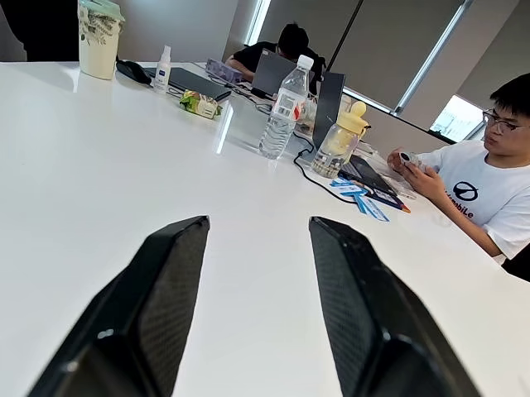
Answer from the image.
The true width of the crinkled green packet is 2 inches.
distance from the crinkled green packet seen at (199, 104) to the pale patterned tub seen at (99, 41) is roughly 10 inches
